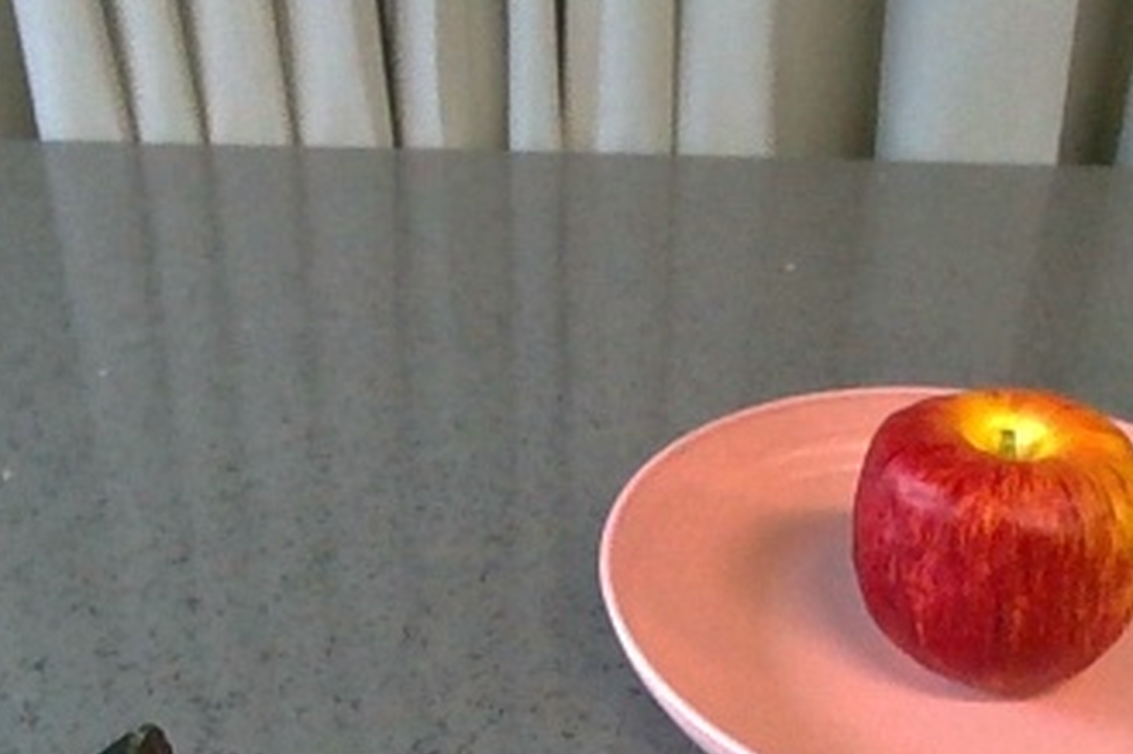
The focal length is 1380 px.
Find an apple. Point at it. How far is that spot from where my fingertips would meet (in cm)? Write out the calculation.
Where the fingertips would meet: pixel (733, 746), depth ≈ 10.2 cm
Apple: pixel (1000, 507), depth ≈ 30.2 cm
Forward = object depth − fingertip depth = 30.2 − 10.2 = 20.0 cm
Right of the fingertips ≈ 7.6 cm
Down from the fingertips ≈ -1.0 cm
Total distance = √(forward² + right² + down²) = √(20.0² + 7.6² + (-1.0)²) = 21.4 cm
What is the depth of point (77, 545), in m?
0.40
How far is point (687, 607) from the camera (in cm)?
35.5
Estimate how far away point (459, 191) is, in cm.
67.2
